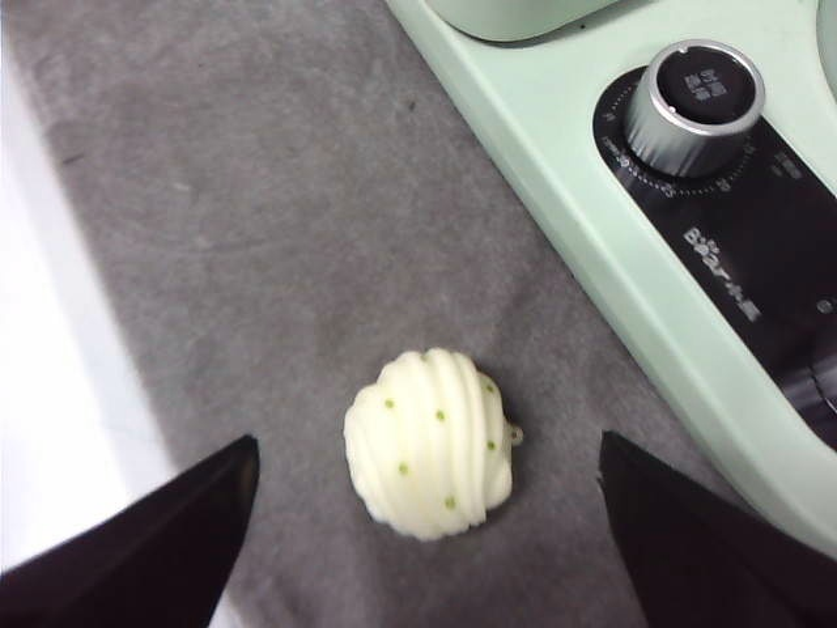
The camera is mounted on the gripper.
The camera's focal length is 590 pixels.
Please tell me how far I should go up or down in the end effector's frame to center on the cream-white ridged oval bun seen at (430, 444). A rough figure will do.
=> down by 2 centimetres
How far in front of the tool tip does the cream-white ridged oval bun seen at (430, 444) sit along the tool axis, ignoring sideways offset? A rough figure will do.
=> 3 centimetres
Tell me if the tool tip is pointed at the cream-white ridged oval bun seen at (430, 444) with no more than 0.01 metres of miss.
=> no
